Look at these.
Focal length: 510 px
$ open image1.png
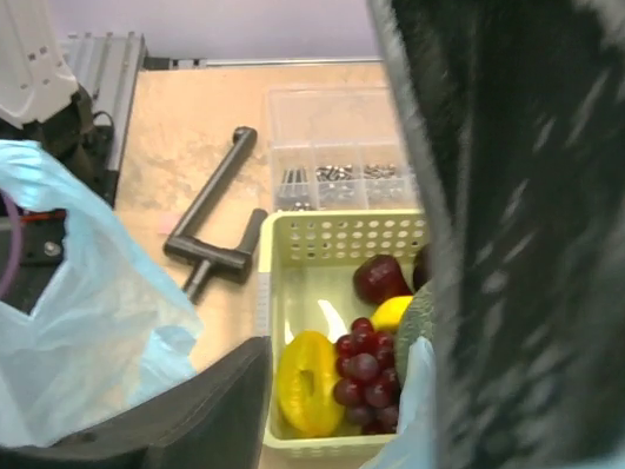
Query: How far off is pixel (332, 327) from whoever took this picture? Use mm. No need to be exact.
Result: 488 mm
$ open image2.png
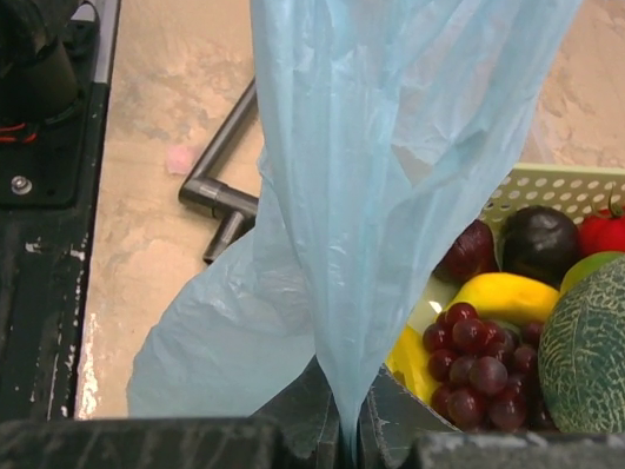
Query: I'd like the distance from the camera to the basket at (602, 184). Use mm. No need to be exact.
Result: 375 mm
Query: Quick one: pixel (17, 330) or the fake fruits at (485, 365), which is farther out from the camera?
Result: pixel (17, 330)
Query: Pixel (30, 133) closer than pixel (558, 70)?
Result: yes
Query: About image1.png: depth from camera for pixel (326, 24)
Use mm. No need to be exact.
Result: 767 mm
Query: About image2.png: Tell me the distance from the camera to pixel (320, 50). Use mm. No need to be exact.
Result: 90 mm
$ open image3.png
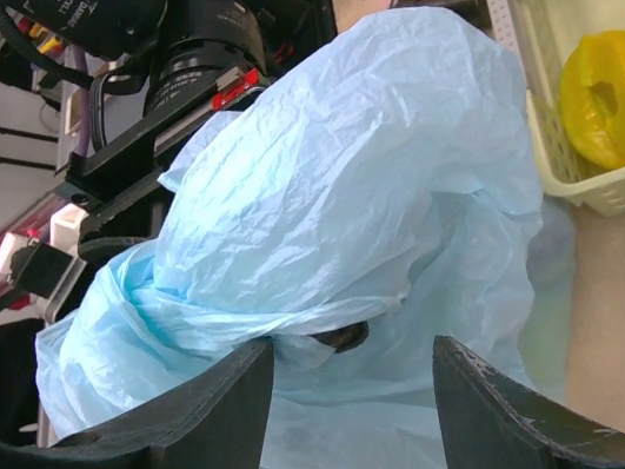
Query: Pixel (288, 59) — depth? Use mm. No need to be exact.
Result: 529 mm
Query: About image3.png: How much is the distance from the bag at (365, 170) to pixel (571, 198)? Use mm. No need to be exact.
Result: 155 mm
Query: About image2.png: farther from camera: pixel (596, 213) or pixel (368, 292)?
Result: pixel (596, 213)
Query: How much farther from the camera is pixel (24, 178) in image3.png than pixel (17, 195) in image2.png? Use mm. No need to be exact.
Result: 2240 mm
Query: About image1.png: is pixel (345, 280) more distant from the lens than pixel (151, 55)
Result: no
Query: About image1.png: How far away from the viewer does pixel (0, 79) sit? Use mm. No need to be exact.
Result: 440 mm
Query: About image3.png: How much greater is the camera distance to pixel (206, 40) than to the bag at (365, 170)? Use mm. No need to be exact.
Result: 107 mm
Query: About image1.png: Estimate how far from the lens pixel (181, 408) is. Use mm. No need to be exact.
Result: 90 mm
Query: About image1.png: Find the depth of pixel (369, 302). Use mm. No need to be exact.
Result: 486 mm
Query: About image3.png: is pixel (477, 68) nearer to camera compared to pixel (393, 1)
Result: yes
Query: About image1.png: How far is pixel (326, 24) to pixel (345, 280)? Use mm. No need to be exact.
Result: 433 mm
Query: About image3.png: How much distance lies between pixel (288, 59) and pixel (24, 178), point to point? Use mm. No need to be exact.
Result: 2513 mm
